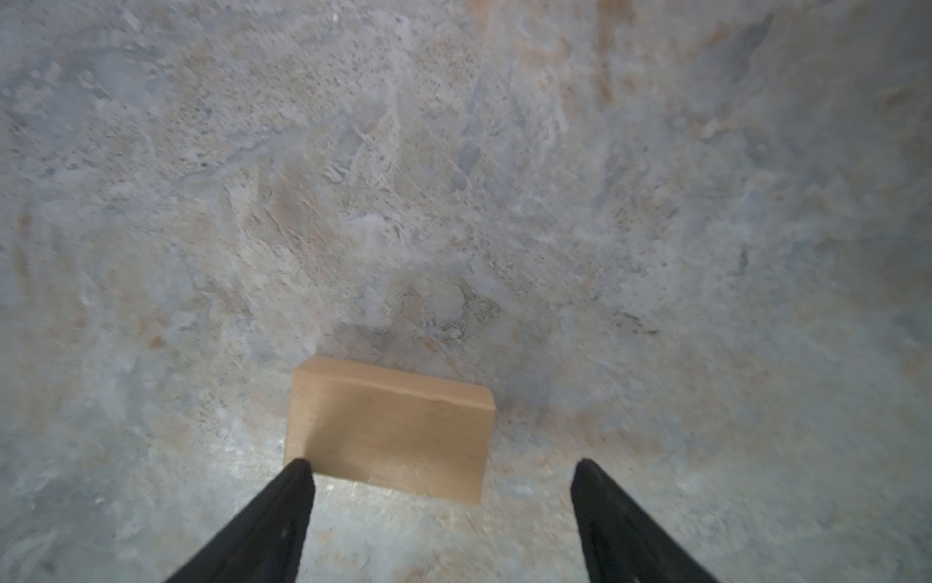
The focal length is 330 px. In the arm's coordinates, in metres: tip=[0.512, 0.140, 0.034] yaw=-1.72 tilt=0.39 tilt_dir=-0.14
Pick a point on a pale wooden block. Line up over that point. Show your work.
Pale wooden block: pixel (386, 428)
Going straight down, the gripper lands at: (448, 474)
Error right in the image: about -0.018 m
Error up in the image: about 0.013 m
Image right, in the arm's axes = (cos(yaw), sin(yaw)) = (cos(-1.72), sin(-1.72)) = (-0.149, -0.989)
Image up, in the arm's axes = (-sin(yaw), cos(yaw)) = (0.989, -0.149)
Move = error right * image right + error up * image up = -0.018 * (-0.149, -0.989) + 0.013 * (0.989, -0.149) = (0.016, 0.016) m
New position = tip + move = (0.512, 0.140) + (0.016, 0.016) = (0.528, 0.156) m
Distance to move = sqrt(0.016^2 + 0.016^2) = 0.023 m
Lined up before moving (within 0.02 m)? 0.023 >= 0.02, so no
